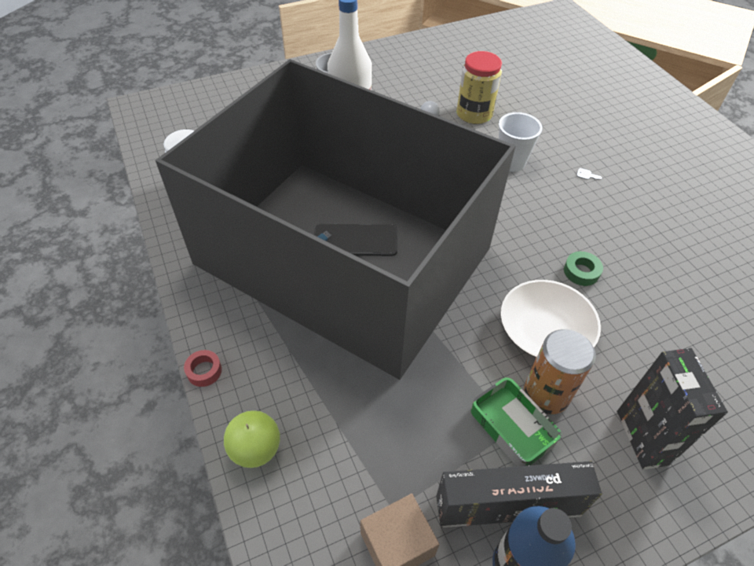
Which one is farther, camera-wise: the jar near column 479, row 87 or the can near column 559, row 370?
the jar

How far is it from the box near column 670, row 409 over to the jar near column 479, row 87?
70.9 cm

Give me the range from the camera to the point at column 733, row 537.
71.7 cm

Which sits further from the lens, the box near column 670, row 409 or the point at column 31, row 215?
the point at column 31, row 215

I'm wondering how far the point at column 517, row 476 is from the can near column 559, row 370.
14.0 cm

